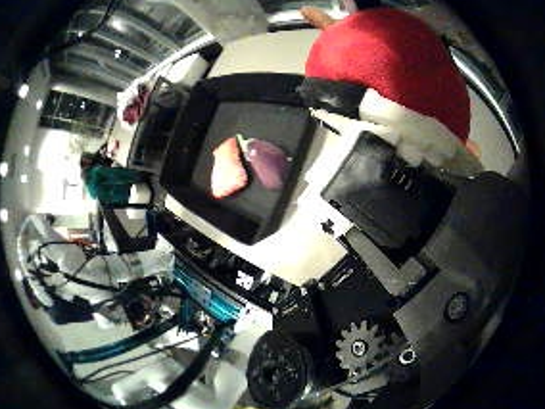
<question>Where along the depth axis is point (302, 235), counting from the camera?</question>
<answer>37 centimeters</answer>
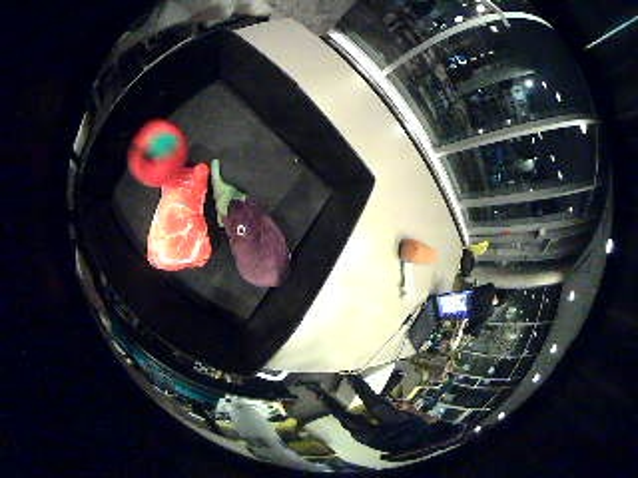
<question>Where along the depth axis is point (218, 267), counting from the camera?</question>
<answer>20 centimeters</answer>
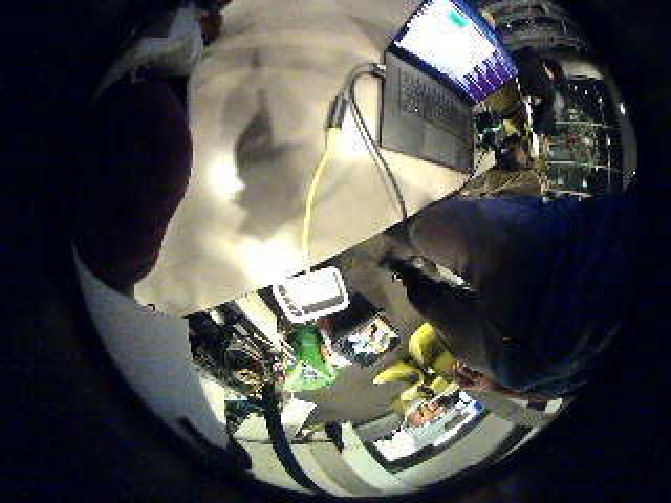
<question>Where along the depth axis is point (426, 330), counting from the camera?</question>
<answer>159 centimeters</answer>
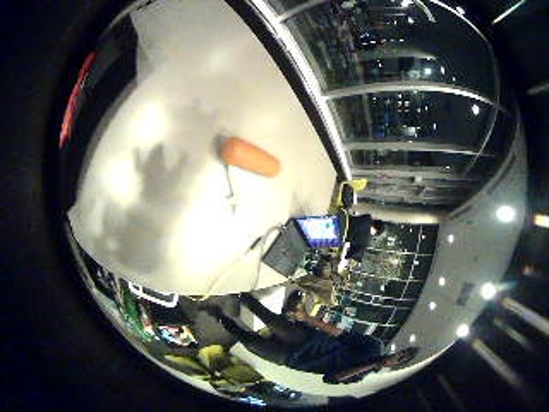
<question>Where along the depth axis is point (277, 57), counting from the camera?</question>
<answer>143 centimeters</answer>
